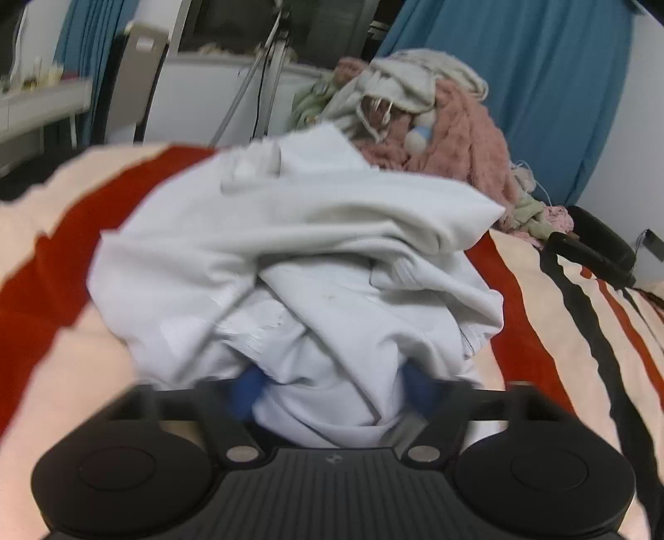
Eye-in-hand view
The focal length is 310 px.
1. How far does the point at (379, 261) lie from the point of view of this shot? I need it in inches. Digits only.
6.6
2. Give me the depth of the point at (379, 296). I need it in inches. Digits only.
6.4
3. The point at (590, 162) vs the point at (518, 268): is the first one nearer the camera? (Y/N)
N.
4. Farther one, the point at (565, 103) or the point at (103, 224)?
point at (565, 103)
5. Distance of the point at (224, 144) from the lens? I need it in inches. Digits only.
47.3
